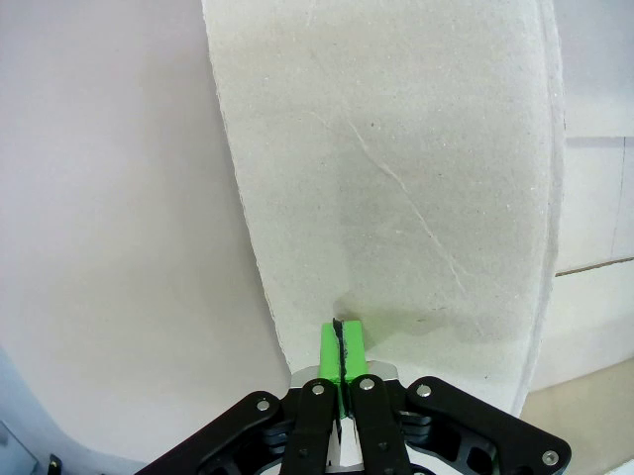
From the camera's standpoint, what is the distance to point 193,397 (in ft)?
0.921

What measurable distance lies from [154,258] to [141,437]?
0.805 ft

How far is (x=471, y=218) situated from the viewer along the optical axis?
0.125 metres

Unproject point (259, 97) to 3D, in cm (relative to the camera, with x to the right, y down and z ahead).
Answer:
(-2.1, -5.4, 12.4)

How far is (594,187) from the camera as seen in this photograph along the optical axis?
181 millimetres

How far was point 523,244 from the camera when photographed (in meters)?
0.124

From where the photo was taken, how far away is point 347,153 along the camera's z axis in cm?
12.7

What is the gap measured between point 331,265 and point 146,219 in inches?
5.26

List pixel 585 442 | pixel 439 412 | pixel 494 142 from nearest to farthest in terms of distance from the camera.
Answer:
1. pixel 439 412
2. pixel 494 142
3. pixel 585 442

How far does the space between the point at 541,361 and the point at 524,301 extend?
16.3 cm

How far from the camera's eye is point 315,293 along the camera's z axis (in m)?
0.154

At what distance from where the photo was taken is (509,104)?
0.343 ft

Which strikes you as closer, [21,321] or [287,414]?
[287,414]

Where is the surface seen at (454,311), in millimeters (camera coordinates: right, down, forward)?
(59, 29, 142)

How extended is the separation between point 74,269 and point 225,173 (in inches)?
5.97

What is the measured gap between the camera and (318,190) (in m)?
0.135

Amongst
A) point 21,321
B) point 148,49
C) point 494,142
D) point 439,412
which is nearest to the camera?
point 439,412

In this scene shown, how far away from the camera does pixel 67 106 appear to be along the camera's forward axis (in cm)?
18.2

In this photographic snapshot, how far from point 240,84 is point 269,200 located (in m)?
0.047

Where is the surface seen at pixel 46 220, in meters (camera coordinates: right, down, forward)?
(-0.203, -0.017, 0.217)

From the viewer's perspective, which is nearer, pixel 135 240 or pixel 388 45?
pixel 388 45

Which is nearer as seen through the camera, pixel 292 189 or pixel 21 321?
pixel 292 189

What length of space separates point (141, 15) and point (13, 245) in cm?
22.0
